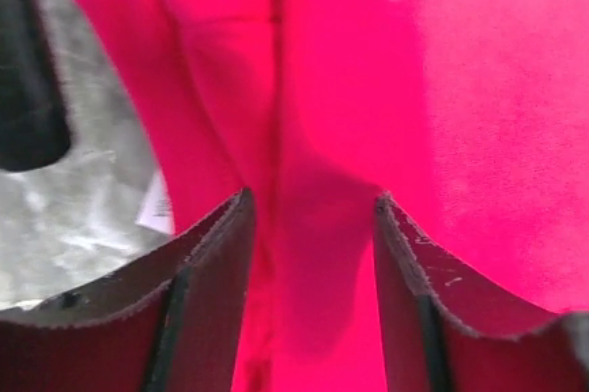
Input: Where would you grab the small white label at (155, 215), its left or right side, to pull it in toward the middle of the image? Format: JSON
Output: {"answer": "right"}
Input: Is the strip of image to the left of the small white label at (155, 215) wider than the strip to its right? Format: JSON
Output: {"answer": "no"}
